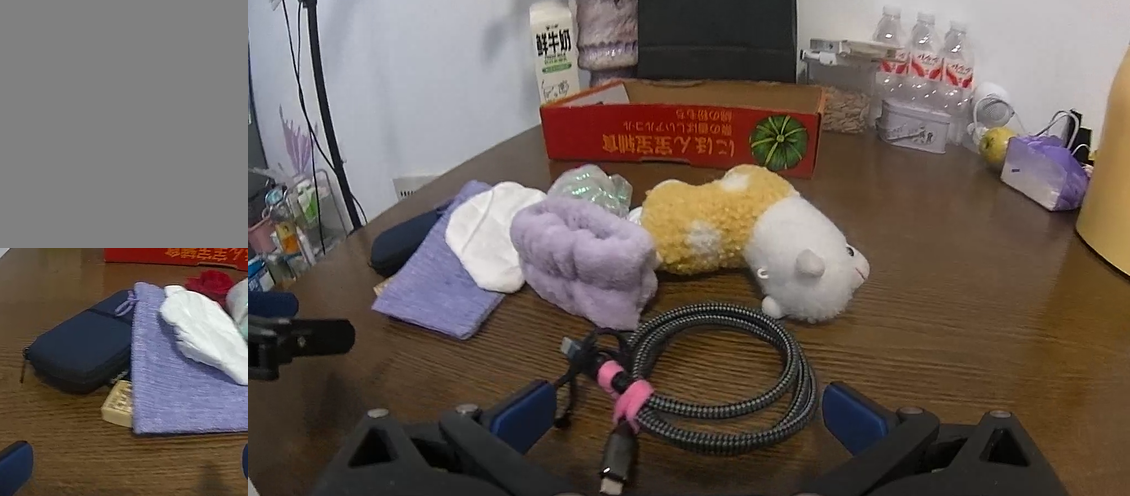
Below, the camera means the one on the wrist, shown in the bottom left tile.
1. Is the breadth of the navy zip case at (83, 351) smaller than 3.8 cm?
no
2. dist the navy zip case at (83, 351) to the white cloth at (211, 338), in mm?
Around 96 mm, point to point.
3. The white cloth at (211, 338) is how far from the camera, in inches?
Looks like 9.7 in.
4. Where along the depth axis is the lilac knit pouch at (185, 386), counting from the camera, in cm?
It's 23.3 cm away.
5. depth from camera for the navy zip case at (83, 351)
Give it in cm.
About 23.4 cm from the camera.
